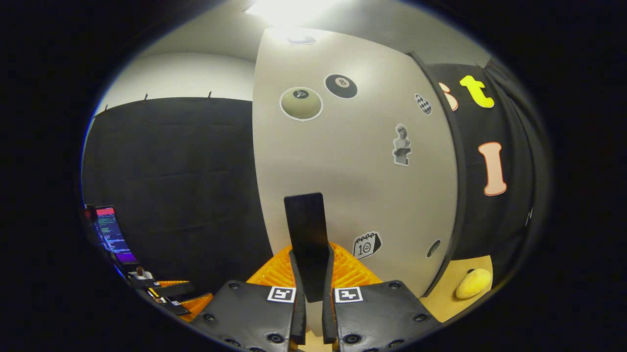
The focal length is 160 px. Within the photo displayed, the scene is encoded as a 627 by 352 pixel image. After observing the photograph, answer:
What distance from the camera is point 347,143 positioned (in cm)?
11.7

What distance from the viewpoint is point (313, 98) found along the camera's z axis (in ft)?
0.360

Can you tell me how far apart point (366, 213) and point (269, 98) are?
0.130 meters

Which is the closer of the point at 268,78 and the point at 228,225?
the point at 268,78

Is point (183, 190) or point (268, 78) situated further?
point (183, 190)

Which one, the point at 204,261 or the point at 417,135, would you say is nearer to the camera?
the point at 417,135

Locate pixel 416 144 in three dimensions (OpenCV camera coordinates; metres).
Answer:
(0.113, -0.044, 0.143)

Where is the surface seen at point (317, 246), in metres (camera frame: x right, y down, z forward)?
(0.002, 0.045, 0.085)

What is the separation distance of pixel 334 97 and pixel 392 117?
0.212 ft

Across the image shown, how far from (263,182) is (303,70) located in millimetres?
116

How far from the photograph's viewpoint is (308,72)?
10.9cm

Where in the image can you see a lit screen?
[110,234]

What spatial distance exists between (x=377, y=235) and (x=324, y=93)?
0.151m

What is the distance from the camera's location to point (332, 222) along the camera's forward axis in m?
0.113

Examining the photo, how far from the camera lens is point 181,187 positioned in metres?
0.639

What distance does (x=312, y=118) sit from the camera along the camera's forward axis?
0.109 meters

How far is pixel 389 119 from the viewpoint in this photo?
0.432 ft

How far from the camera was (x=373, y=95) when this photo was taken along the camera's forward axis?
0.417 feet
